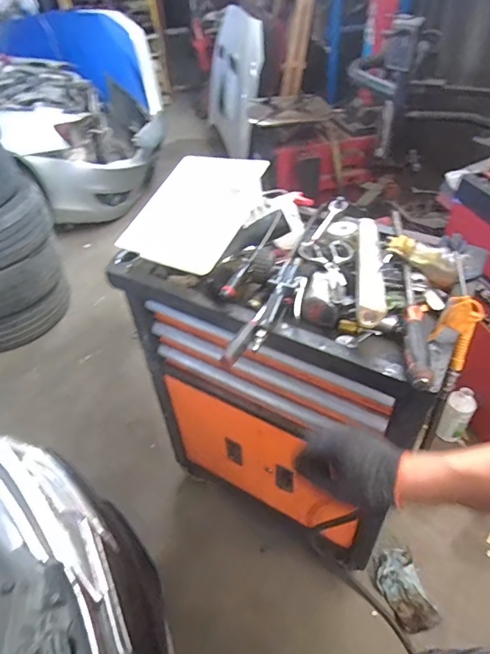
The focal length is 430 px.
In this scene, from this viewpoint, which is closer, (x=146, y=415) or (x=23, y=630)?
(x=23, y=630)

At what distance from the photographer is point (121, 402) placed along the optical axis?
208.1 cm

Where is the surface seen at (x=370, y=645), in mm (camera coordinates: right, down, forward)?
(371, 940, 1257)

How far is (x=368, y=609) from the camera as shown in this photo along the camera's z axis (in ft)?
4.315

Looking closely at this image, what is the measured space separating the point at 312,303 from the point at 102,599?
27.66 inches

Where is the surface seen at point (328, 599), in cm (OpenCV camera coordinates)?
(26.8, 87.2, 136.5)

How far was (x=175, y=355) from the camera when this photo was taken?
1.076 m

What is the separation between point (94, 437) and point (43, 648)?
1124 mm

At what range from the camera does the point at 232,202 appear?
1091 millimetres

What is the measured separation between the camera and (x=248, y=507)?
156.1cm

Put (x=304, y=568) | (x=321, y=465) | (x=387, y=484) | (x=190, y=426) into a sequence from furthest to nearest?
(x=304, y=568) → (x=190, y=426) → (x=321, y=465) → (x=387, y=484)

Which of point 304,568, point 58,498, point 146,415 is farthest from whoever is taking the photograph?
point 146,415

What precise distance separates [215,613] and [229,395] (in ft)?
2.676

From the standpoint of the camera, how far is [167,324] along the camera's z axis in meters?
0.990

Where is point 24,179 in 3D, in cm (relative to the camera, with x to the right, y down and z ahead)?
(-105.2, -70.5, 203.2)

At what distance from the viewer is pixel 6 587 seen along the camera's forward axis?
0.751 meters

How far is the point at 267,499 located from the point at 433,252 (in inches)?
33.72

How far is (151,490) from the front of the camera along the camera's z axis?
1.582m

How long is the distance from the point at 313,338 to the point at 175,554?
108.7 cm

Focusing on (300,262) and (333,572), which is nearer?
(300,262)

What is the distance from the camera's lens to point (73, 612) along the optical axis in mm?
759

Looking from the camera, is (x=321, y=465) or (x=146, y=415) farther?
(x=146, y=415)

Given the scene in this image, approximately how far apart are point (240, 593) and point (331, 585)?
0.986 ft
